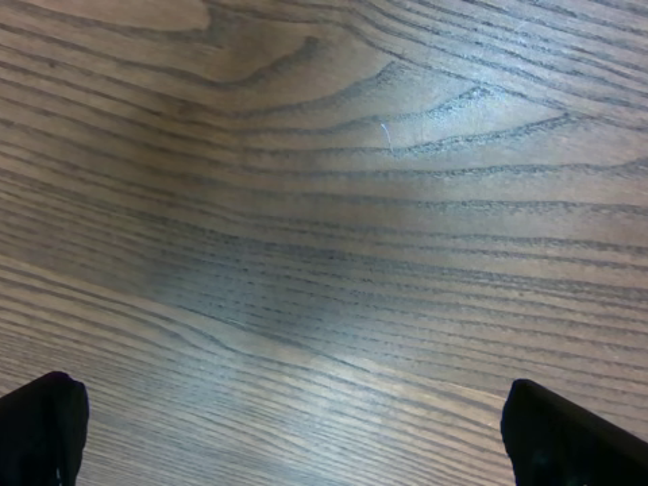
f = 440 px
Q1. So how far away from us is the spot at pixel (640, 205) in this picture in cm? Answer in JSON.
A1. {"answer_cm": 17.3}

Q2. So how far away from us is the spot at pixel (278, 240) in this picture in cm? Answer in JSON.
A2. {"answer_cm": 18.0}

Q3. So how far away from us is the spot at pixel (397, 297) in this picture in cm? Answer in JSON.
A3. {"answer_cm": 18.7}

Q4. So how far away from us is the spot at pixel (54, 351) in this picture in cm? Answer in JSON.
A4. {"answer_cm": 20.1}

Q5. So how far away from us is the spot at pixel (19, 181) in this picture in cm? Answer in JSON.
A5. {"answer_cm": 17.4}

